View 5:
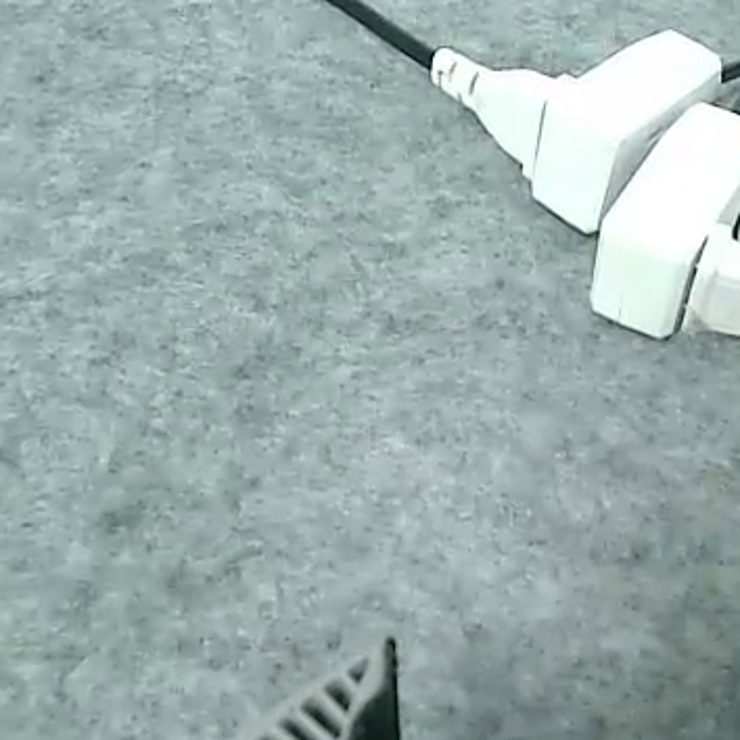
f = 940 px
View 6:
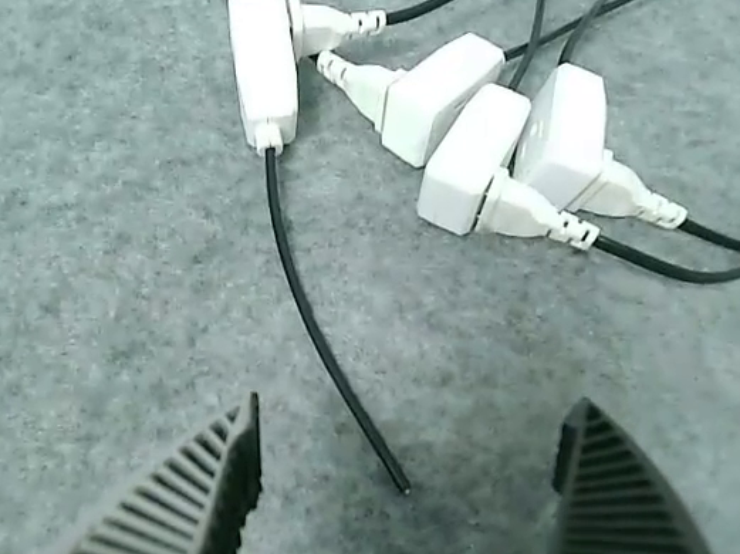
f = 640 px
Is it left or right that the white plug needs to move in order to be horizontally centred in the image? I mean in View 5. left
